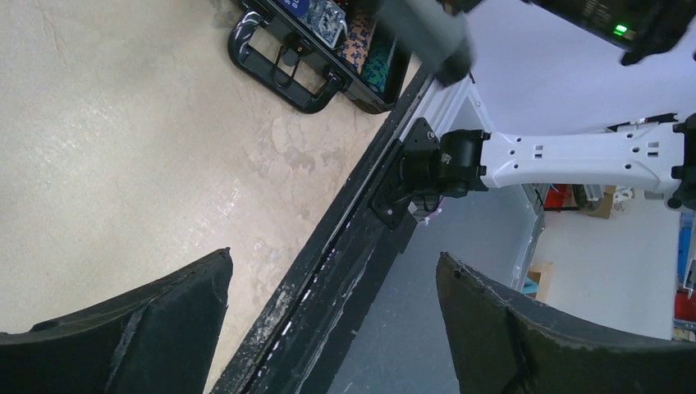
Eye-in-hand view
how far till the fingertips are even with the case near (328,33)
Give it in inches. 14.5 in
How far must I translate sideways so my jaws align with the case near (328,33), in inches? Left: 0.9 in
